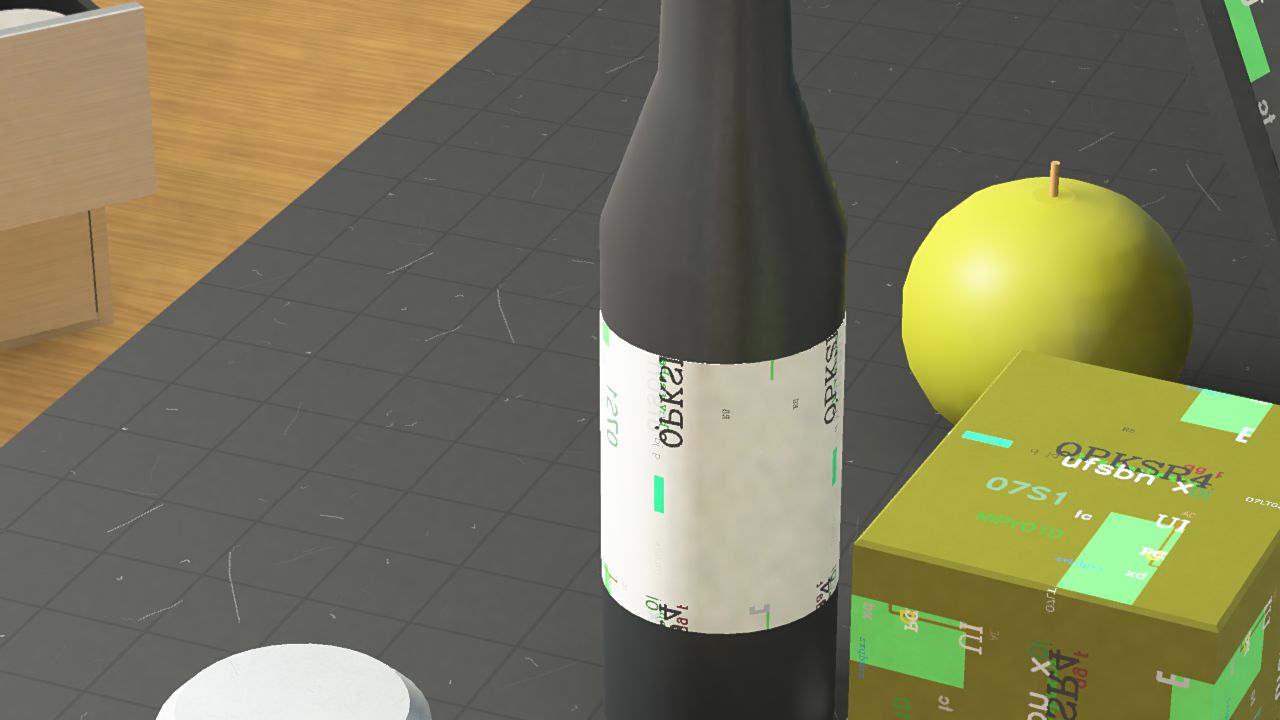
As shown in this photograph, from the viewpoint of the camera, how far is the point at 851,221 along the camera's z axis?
1.188m

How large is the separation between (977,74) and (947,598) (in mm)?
741

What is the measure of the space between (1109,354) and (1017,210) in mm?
50

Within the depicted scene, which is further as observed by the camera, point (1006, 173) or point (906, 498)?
point (1006, 173)

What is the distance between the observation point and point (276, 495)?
1028 mm

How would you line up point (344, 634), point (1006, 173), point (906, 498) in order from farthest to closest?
point (1006, 173) > point (344, 634) > point (906, 498)

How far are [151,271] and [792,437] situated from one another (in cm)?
192.7

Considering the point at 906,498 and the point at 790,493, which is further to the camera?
the point at 790,493

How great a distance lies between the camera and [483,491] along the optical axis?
103.0 centimetres

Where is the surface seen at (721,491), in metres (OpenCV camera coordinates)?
(0.020, 0.032, 0.868)

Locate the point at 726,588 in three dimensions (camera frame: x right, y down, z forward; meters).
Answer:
(0.021, 0.056, 0.881)

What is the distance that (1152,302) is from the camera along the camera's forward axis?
100.9 cm

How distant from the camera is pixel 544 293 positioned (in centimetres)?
114.2

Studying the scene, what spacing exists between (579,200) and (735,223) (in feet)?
1.201

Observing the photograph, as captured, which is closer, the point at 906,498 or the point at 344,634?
the point at 906,498

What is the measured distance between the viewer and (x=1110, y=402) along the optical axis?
2.025ft

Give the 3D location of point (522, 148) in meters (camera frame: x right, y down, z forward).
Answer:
(-0.040, -0.073, 1.240)

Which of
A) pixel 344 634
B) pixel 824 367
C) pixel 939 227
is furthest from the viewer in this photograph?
pixel 939 227

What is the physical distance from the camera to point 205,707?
0.688 meters

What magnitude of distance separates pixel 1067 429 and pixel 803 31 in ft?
2.415

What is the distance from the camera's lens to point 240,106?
3.024m

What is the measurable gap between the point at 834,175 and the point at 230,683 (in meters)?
0.559

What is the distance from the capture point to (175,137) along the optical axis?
2969 mm
